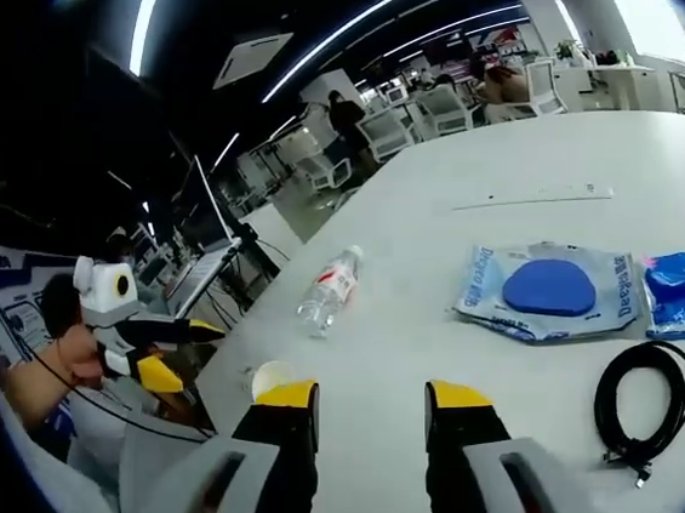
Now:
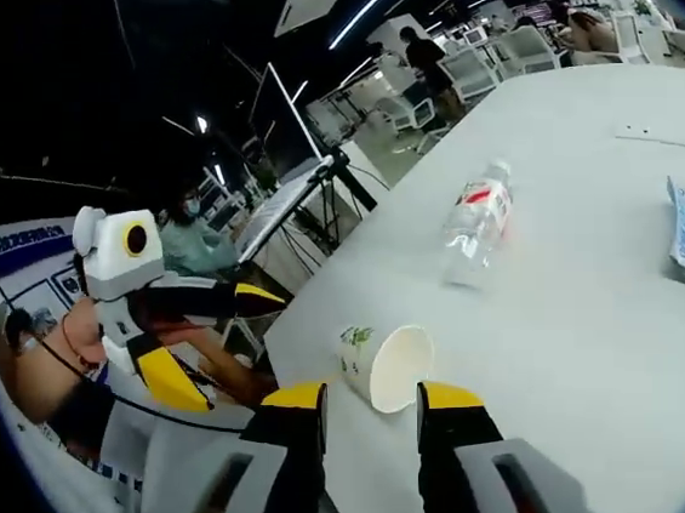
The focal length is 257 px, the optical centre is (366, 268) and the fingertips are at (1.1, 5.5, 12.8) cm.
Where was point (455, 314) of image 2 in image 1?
[311, 357]
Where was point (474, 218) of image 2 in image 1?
[320, 293]
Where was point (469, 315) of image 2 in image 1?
[319, 357]
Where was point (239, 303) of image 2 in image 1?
[192, 334]
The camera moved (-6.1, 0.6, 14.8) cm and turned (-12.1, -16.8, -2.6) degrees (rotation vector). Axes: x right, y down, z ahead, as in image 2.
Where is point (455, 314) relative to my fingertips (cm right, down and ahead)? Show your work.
In image 1: (311, 357)
Lens distortion: too large to triangulate
Estimated depth ≈ 23.5 cm
Right of the camera ≈ 8.6 cm
Down from the camera ≈ 4.5 cm
Offset = (right, down, depth) - fingertips = (8.6, 4.5, 23.5) - (1.1, 5.5, 12.8) = (7.5, -1.0, 10.7) cm
Between the fingers? no
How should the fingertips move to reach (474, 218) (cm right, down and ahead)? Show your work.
In image 1: (320, 293)
Lens distortion: too large to triangulate
Estimated depth ≈ 23.3 cm
Right of the camera ≈ 10.7 cm
Down from the camera ≈ -4.9 cm
Offset = (right, down, depth) - fingertips = (10.7, -4.9, 23.3) - (1.1, 5.5, 12.8) = (9.6, -10.4, 10.5) cm
Between the fingers? no
